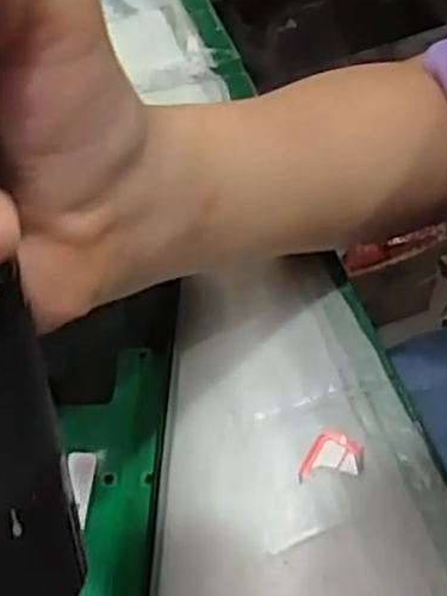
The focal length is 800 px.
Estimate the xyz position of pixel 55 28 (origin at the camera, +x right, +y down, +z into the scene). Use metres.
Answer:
(-0.031, -0.049, 0.142)

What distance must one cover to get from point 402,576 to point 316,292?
0.110 meters

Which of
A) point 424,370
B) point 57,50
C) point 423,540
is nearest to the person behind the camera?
point 57,50

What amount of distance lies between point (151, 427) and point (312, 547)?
7.0 centimetres

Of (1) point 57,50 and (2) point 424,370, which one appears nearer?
(1) point 57,50

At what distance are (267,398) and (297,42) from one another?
2.586 feet

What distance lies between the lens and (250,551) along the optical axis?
0.293m

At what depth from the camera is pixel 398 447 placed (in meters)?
0.307

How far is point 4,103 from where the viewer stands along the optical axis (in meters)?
0.151

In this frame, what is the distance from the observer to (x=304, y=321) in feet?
1.095

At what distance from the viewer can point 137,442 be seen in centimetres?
30.5

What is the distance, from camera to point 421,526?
11.56 inches

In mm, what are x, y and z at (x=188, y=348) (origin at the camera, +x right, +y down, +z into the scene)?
(-13, 19, 328)

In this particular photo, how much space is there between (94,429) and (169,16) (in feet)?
0.746

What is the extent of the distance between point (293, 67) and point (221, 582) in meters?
0.846

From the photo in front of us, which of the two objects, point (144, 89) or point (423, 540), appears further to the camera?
point (144, 89)

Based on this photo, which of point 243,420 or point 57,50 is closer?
point 57,50

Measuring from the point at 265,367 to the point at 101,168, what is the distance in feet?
0.561

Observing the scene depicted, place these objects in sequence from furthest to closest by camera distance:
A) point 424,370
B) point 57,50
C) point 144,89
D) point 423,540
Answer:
point 424,370
point 144,89
point 423,540
point 57,50

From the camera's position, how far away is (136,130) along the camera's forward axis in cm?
17.3

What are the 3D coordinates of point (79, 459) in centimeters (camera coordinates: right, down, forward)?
(-5.0, 5.4, 30.2)

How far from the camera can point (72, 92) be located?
15.3 centimetres

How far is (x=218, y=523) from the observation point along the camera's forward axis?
29.8 cm
